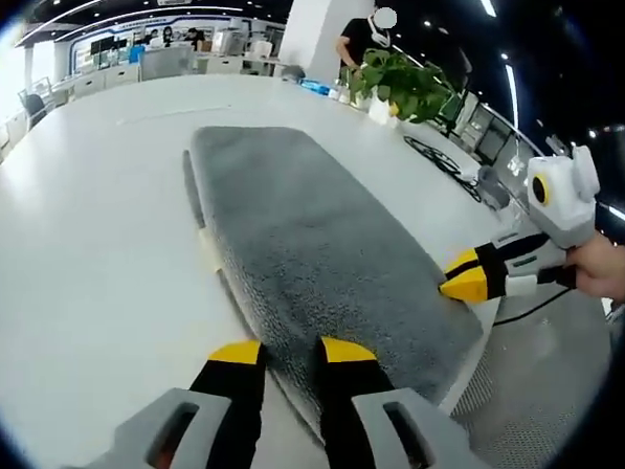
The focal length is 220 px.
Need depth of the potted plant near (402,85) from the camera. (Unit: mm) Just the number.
533
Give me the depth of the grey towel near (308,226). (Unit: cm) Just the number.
17.2
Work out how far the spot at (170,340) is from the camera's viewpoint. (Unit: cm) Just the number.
9.8
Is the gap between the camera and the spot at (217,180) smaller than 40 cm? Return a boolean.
true
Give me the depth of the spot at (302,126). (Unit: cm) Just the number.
39.8
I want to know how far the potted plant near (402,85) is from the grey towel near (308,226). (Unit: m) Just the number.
0.650
